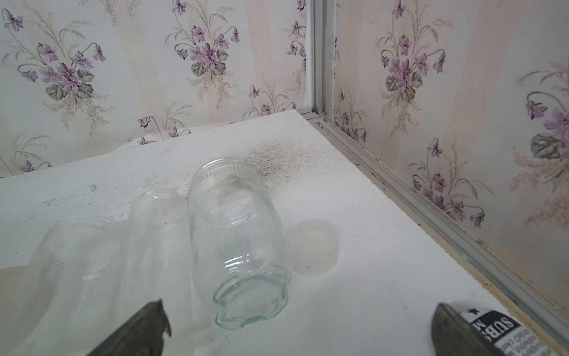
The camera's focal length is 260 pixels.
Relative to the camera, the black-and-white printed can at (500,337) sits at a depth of 16.4 cm.
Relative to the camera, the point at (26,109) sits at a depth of 43.6 cm.
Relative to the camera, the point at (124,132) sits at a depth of 49.5 cm.
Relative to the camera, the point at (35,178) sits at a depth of 41.5 cm.
